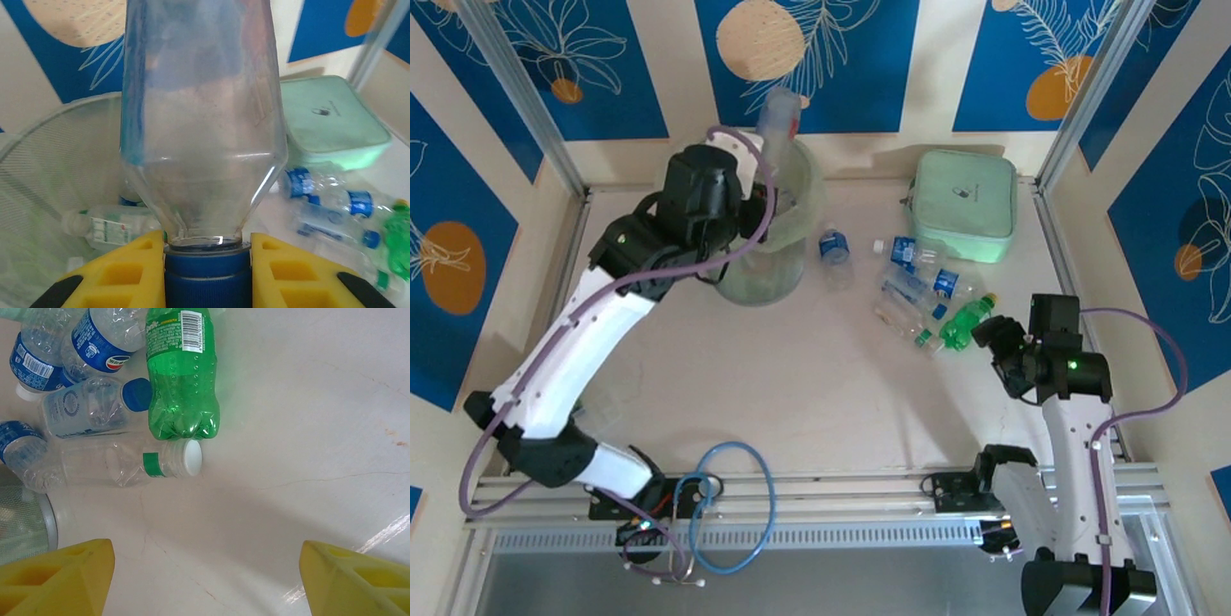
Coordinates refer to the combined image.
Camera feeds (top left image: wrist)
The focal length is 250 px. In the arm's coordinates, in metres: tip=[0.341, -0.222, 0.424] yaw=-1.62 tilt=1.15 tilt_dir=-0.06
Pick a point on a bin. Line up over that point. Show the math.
Bin: at (44, 160)
Where the gripper would land: (209, 247)
Error right in the picture ≈ -0.215 m
Error up in the picture ≈ 0.175 m
Picture right, in the arm's axes = (cos(yaw), sin(yaw)) = (cos(-1.62), sin(-1.62)) = (-0.049, -0.999)
Picture up, in the arm's axes = (-sin(yaw), cos(yaw)) = (0.999, -0.049)
Move = error right × picture right + error up × picture up = -0.215 × (-0.049, -0.999) + 0.175 × (0.999, -0.049) = (0.185, 0.206) m
New position = tip + move = (0.341, -0.222) + (0.185, 0.206) = (0.526, -0.016) m
Distance to move = √(0.185² + 0.206²) = 0.277 m
Lined up before the move (within 0.02 m)? 0.277 ≥ 0.02, so no
